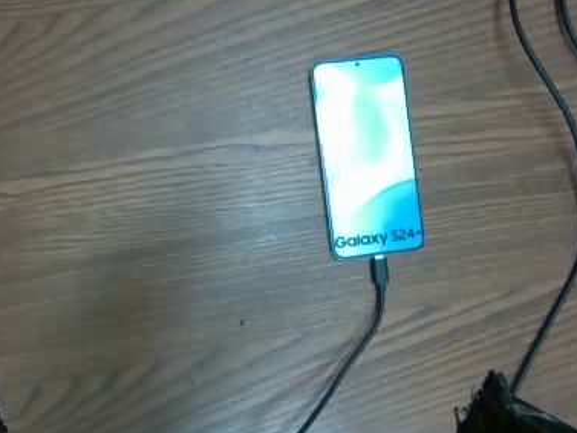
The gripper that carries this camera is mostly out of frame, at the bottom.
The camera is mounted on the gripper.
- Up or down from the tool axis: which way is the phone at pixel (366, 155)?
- Down.
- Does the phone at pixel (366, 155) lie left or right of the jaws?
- Right.
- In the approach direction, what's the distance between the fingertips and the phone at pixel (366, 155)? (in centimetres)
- About 31.5 centimetres.
